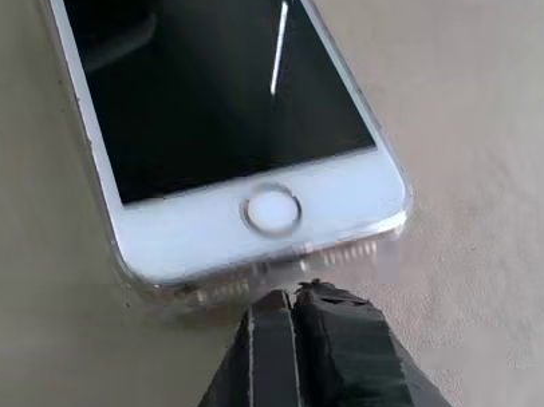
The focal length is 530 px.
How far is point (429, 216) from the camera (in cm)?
12.2
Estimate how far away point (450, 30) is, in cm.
14.6
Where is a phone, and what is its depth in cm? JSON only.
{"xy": [241, 154], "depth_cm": 10.2}
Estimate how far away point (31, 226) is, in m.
0.108
